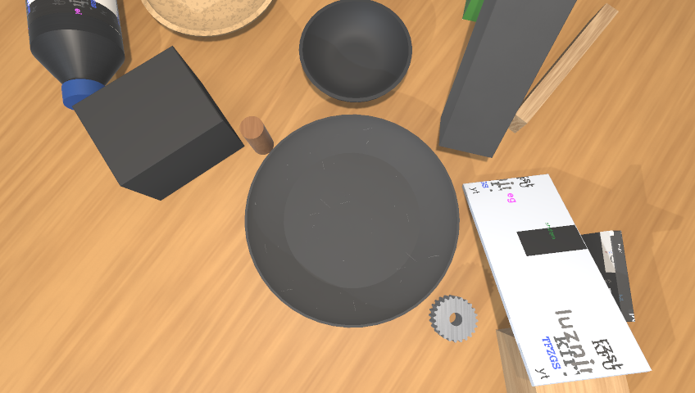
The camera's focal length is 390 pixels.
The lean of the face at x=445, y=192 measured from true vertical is 51 degrees.
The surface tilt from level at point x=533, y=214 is 25 degrees.
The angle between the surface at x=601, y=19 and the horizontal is 0 degrees.
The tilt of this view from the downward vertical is 10 degrees.
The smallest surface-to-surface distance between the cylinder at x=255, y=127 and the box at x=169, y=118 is 0.7 cm.
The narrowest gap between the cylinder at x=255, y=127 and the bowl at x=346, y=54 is 5.3 cm.
